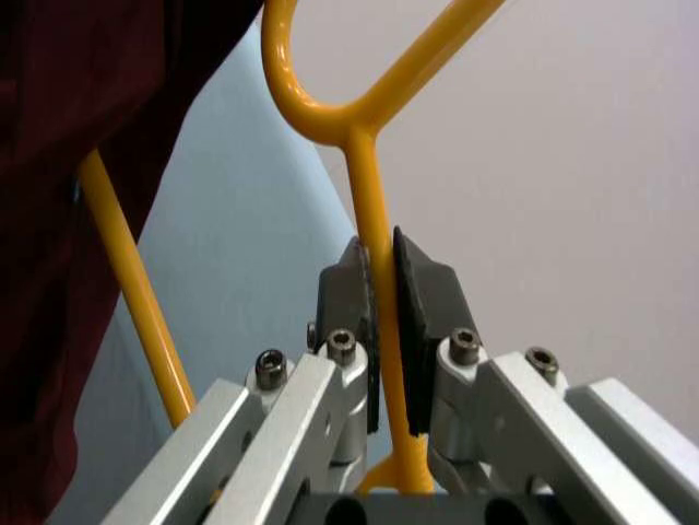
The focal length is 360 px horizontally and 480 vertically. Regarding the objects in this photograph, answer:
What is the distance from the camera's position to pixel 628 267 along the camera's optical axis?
562 mm

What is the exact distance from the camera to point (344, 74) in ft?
2.307

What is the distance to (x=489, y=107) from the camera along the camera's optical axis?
0.639 meters

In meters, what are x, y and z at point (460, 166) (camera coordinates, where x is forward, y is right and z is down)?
(0.638, 0.206, -0.134)

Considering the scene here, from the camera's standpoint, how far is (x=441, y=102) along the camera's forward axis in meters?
0.659

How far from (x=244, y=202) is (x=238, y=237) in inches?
1.60

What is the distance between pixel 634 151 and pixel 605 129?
5.0 cm

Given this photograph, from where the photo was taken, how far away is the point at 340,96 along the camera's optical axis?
2.260 feet

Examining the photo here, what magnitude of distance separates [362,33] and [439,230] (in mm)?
337

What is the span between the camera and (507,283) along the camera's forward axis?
59.8 centimetres

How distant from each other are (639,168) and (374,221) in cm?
65.6

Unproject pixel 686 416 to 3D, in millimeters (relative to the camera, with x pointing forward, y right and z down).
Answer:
(524, 509, 168)

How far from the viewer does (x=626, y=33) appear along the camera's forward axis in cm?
60.0

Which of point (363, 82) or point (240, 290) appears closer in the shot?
point (240, 290)

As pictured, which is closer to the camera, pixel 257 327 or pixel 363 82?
pixel 257 327

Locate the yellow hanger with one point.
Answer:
[377,252]

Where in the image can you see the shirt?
(66, 197)

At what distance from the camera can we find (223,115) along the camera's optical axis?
21.71 inches
